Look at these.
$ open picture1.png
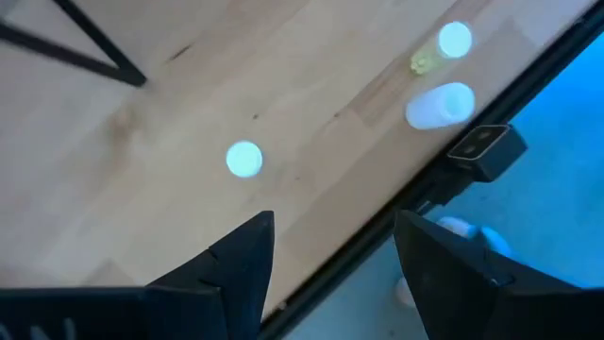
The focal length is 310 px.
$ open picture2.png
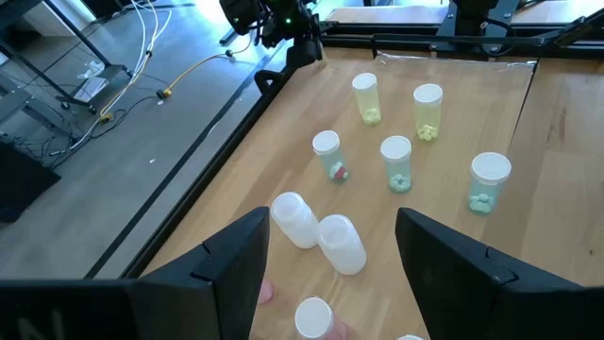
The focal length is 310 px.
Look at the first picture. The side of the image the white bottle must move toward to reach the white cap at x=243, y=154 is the left.
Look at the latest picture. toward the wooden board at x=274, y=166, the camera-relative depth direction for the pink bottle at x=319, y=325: farther
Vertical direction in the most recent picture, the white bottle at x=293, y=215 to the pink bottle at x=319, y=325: down.
